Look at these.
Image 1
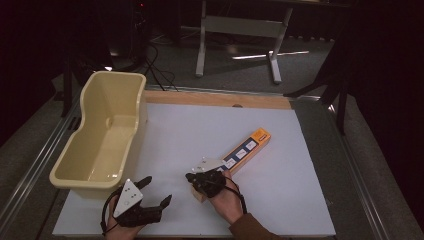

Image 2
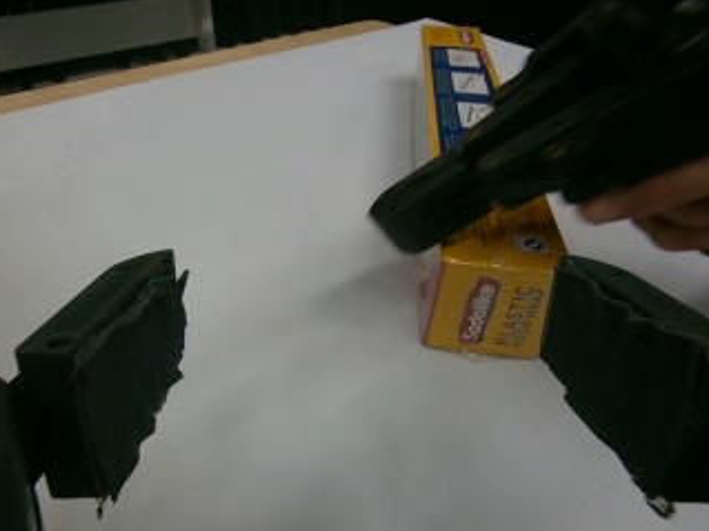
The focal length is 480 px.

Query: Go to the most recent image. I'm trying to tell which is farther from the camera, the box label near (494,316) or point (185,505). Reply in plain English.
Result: Checking the box label near (494,316) against point (185,505), the farther from the camera turns out to be the box label near (494,316).
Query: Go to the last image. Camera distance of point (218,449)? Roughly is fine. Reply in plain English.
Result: The image puts point (218,449) at a depth of 176 millimetres.
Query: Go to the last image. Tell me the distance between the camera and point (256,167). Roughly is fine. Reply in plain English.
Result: The estimated depth of point (256,167) from the camera is 331 millimetres.
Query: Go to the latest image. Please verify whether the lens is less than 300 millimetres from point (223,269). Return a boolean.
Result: true
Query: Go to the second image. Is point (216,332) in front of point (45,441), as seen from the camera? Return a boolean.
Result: false
